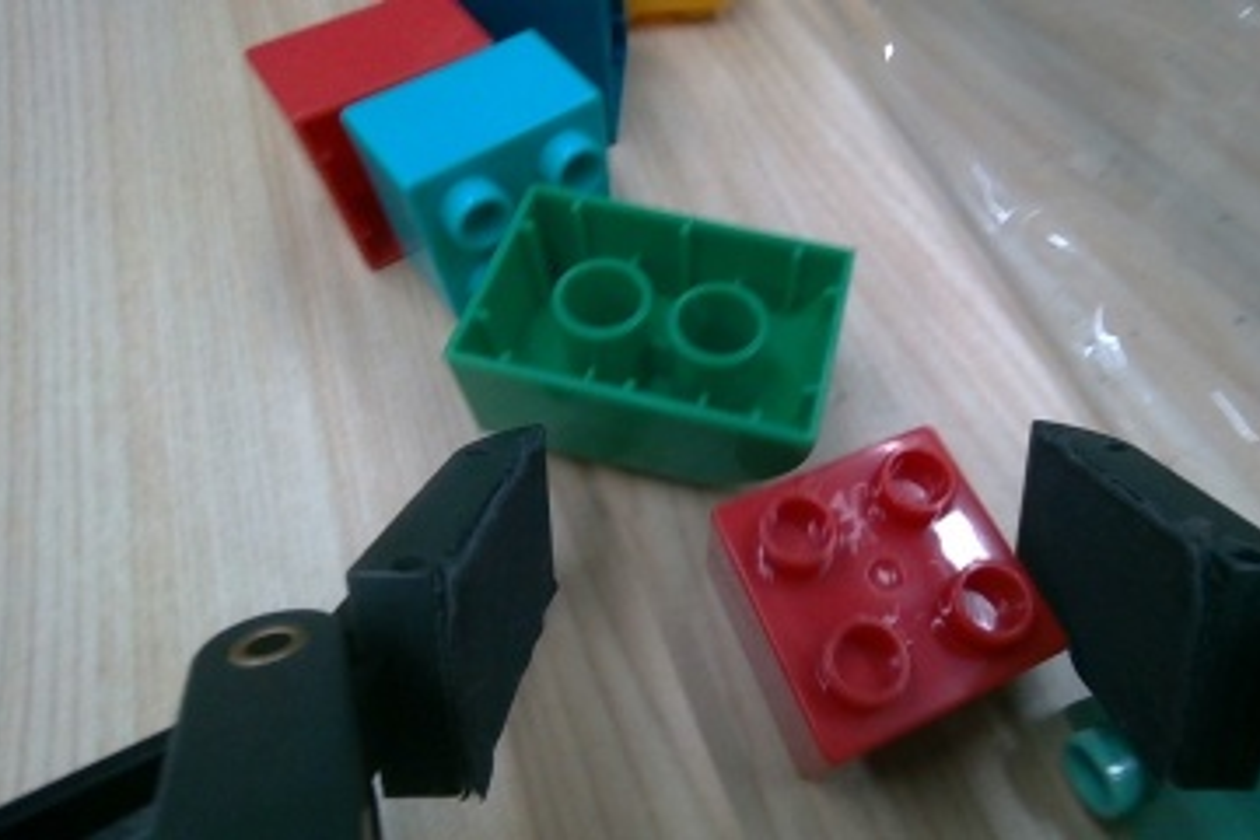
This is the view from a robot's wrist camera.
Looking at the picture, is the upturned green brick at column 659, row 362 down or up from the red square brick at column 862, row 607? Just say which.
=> up
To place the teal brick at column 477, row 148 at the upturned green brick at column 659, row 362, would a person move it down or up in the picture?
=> down
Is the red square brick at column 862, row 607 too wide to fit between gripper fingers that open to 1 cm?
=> yes
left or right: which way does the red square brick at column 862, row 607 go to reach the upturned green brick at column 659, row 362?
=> left
